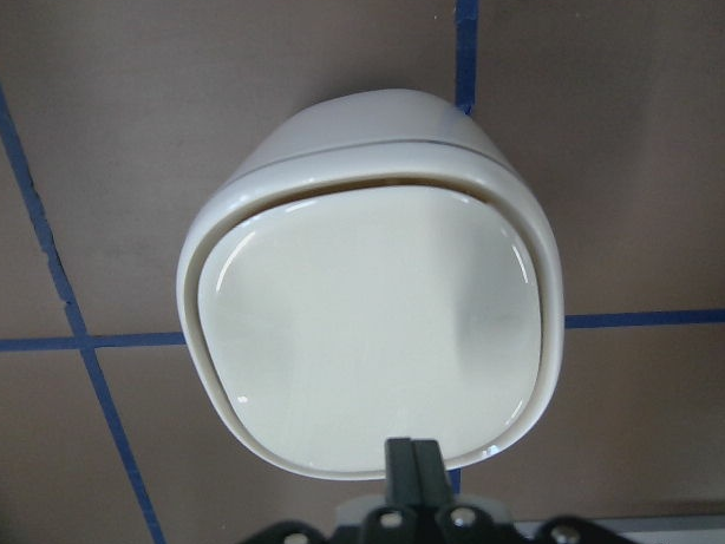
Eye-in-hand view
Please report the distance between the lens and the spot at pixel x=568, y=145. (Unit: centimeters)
28.3cm

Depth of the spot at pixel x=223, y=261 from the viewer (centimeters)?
16.8cm

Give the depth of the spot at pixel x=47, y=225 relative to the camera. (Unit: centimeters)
31.9cm

